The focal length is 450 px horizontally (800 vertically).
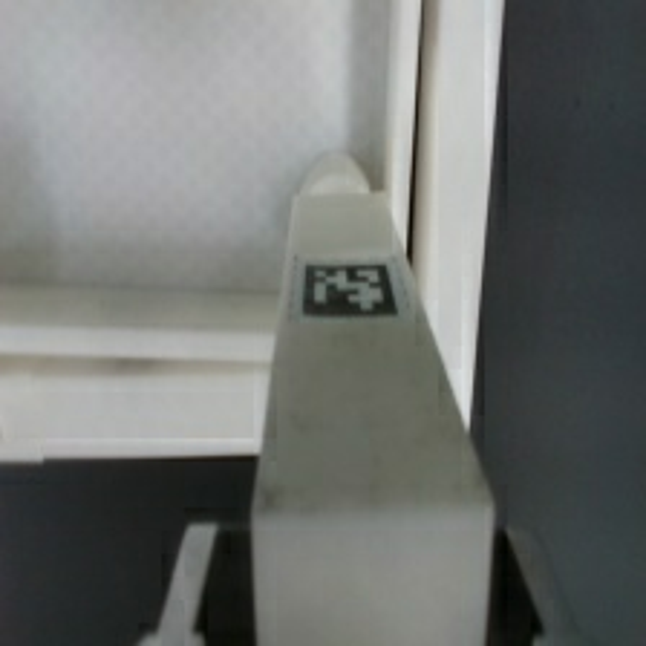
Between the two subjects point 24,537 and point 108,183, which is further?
point 24,537

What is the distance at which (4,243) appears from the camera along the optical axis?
19.1 cm

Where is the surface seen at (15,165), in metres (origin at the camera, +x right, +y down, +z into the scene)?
(-0.127, -0.035, 0.186)

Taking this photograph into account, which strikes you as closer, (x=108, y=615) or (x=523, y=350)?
(x=523, y=350)

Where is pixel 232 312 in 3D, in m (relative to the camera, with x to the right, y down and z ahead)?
(-0.039, -0.001, 0.185)

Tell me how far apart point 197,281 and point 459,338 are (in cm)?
11.1

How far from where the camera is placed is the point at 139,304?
0.608ft

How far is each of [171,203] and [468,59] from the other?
0.121 m

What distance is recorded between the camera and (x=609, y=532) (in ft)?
0.766

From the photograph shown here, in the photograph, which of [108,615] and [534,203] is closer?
[534,203]

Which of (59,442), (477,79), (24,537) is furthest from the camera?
(24,537)

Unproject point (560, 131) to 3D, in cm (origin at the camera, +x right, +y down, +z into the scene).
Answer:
(9.8, -4.4, 19.2)

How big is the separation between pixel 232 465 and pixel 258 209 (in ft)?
0.240

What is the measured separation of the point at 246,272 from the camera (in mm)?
198

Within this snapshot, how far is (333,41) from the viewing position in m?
0.182

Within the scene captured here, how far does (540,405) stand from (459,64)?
108 millimetres

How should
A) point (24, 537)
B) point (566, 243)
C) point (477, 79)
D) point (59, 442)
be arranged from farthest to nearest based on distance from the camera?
point (24, 537), point (566, 243), point (59, 442), point (477, 79)

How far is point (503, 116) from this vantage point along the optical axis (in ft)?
0.624

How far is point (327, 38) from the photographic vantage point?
18.2cm

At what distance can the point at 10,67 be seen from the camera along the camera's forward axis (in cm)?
17.8

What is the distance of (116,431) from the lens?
0.598 ft

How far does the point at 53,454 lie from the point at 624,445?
25.8cm

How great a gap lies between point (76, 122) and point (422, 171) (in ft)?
0.451
